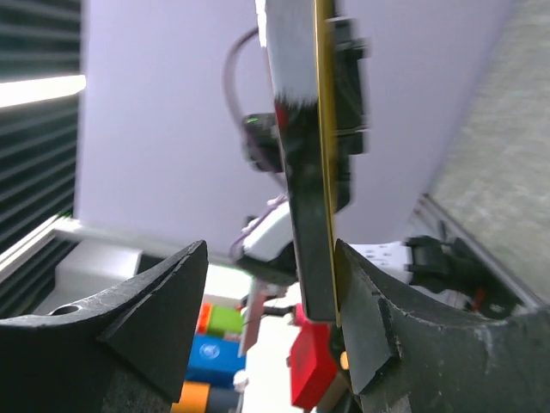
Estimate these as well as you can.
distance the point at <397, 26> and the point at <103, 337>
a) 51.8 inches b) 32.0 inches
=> b
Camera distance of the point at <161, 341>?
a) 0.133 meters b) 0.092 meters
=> b
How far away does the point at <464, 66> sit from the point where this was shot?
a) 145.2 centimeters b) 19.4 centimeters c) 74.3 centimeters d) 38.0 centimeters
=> c
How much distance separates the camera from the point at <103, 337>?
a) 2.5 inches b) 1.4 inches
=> a
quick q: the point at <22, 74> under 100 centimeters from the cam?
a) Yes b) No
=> b
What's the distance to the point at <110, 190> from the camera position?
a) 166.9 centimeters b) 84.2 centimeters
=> b
